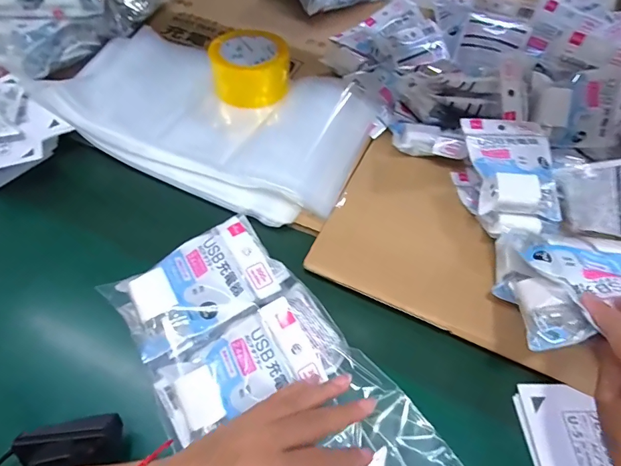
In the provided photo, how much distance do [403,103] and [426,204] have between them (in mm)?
173

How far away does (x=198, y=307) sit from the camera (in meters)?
0.355

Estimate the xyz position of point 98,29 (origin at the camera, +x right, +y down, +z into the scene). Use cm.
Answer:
(-32.8, -31.4, 60.9)

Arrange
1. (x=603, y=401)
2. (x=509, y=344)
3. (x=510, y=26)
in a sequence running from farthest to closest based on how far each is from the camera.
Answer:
(x=510, y=26) → (x=509, y=344) → (x=603, y=401)

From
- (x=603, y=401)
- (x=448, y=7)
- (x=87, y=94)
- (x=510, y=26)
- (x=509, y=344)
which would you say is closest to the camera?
(x=603, y=401)

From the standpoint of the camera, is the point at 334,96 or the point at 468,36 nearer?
the point at 334,96

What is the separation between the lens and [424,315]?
1.358ft

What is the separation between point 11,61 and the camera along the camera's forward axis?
52.3 centimetres

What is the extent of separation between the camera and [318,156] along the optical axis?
50.5 cm

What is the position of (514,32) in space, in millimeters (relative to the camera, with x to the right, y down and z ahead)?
(300, -294, 600)

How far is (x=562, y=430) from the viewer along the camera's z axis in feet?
1.216

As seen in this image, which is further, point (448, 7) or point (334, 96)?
point (448, 7)

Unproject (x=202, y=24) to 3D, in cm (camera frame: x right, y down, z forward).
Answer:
(-18.9, -36.4, 69.5)

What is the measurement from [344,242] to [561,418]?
0.264m

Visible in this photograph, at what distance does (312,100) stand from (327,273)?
25.4 cm

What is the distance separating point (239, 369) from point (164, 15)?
0.647 m

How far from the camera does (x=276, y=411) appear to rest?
29.1 cm

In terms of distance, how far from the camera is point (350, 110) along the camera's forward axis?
0.549 metres

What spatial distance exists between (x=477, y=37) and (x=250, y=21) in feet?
1.384

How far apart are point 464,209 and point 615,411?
273mm

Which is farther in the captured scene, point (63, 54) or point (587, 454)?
point (63, 54)

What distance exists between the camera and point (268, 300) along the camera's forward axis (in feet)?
1.218

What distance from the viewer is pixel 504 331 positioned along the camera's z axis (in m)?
0.406
